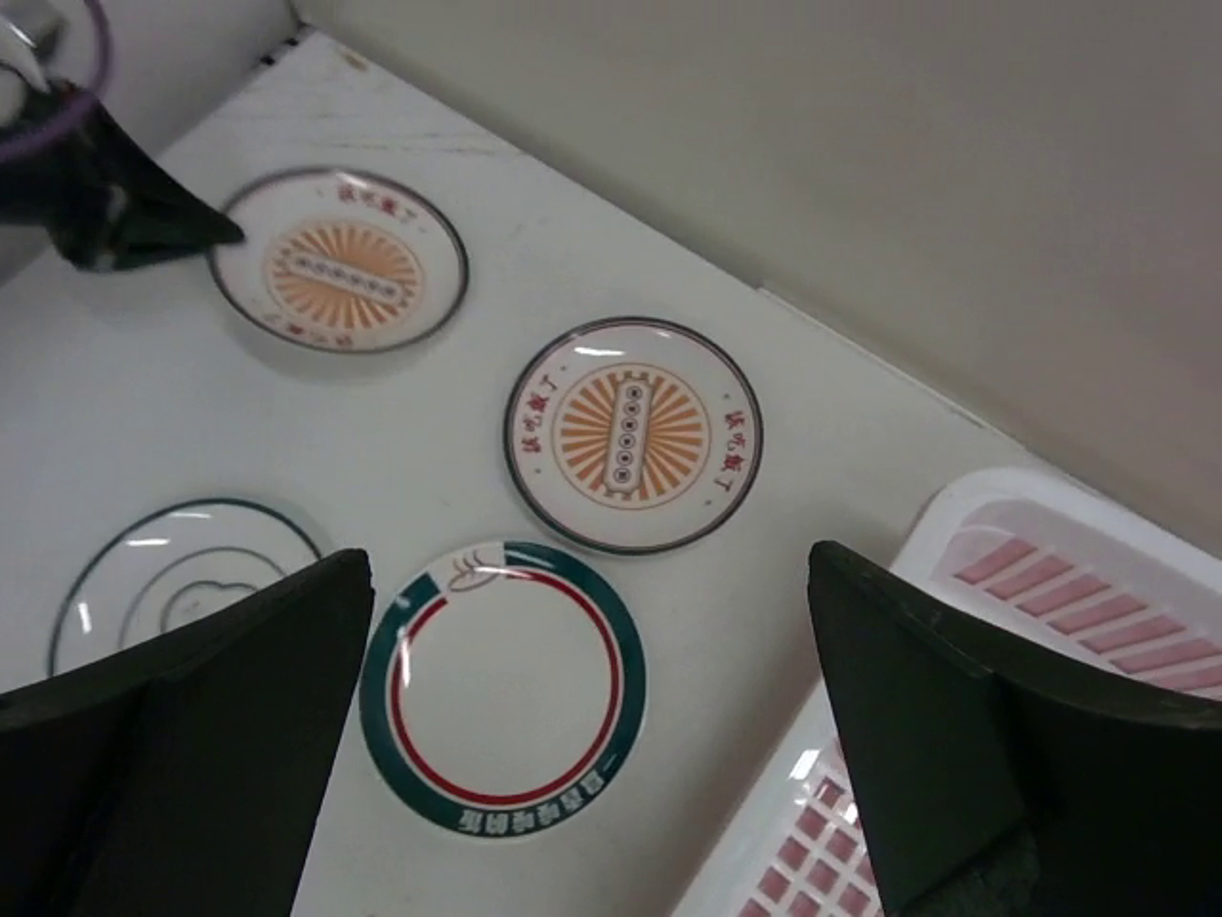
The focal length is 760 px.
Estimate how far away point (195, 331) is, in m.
0.566
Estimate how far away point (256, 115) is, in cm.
64.6
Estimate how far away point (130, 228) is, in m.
0.465
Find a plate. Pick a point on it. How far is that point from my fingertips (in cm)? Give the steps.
Where the fingertips would meet: pixel (588, 561), depth: about 14.9 cm
Plate: pixel (503, 679), depth: about 47.1 cm
Ahead = object depth - fingertip depth = 47.1 - 14.9 = 32.2 cm
Right of the fingertips: about -6.4 cm
Down from the fingertips: about 11.5 cm
Distance = sqrt(ahead^2 + right^2 + down^2) = sqrt(32.2^2 + (-6.4)^2 + 11.5^2) = 34.8 cm
